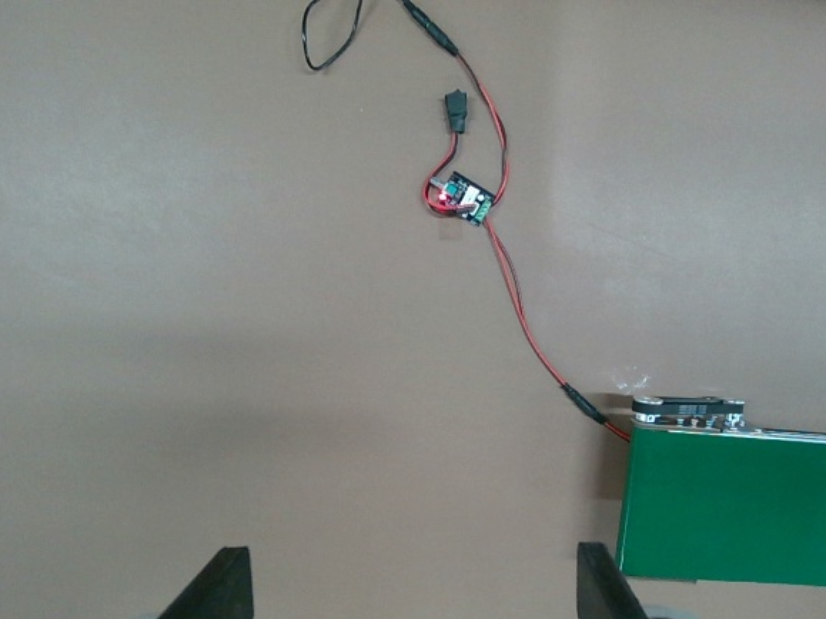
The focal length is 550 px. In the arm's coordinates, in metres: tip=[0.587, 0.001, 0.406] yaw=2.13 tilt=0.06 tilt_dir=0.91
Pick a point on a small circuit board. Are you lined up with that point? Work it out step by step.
Small circuit board: at (458, 191)
Where the gripper would land: (434, 350)
Gap right in the image ≈ 0.027 m
Gap up in the image ≈ 0.159 m
Image right, in the arm's axes = (cos(yaw), sin(yaw)) = (cos(2.13), sin(2.13)) = (-0.531, 0.848)
Image up, in the arm's axes = (-sin(yaw), cos(yaw)) = (-0.848, -0.531)
Move = gap right · image right + gap up · image up = 0.027 · (-0.531, 0.848) + 0.159 · (-0.848, -0.531) = (-0.149, -0.062) m
Goal = tip + move = (0.587, 0.001) + (-0.149, -0.062) = (0.438, -0.061) m
Length of the move = √((-0.149)² + (-0.062)²) = 0.161 m
Lined up (within 0.02 m)? 0.161 ≥ 0.02, so no
